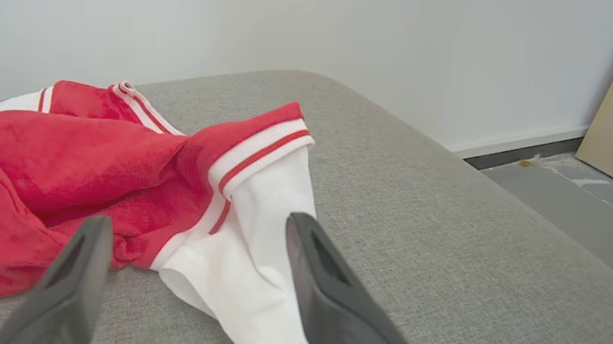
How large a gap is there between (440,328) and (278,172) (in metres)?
0.113

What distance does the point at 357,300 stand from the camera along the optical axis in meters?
0.083

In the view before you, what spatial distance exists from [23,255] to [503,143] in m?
0.992

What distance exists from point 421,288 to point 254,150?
0.120 m

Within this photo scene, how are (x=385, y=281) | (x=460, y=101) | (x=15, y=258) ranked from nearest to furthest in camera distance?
(x=15, y=258), (x=385, y=281), (x=460, y=101)

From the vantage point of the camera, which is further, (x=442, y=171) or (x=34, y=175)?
(x=442, y=171)

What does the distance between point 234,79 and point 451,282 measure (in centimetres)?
32.8

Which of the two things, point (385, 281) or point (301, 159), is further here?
point (385, 281)

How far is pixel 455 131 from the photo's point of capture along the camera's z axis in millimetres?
935

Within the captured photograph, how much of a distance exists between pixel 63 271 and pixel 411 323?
183 millimetres

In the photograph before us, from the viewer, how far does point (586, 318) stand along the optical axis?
25.3cm

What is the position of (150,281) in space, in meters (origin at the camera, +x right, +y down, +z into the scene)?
(-0.081, 0.057, 0.216)

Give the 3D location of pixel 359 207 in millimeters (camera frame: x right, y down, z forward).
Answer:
(33, 24, 296)

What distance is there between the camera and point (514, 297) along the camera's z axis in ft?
0.837

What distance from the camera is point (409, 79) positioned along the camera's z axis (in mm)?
824

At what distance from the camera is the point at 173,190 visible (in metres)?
0.226

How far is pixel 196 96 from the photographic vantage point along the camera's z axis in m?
0.430

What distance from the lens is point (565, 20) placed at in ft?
3.007

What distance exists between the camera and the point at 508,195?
35.2 cm

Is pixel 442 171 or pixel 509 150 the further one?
pixel 509 150

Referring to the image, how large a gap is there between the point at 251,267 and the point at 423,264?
111mm

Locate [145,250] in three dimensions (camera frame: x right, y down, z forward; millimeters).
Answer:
(-82, 40, 211)

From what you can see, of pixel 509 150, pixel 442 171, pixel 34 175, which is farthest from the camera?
pixel 509 150
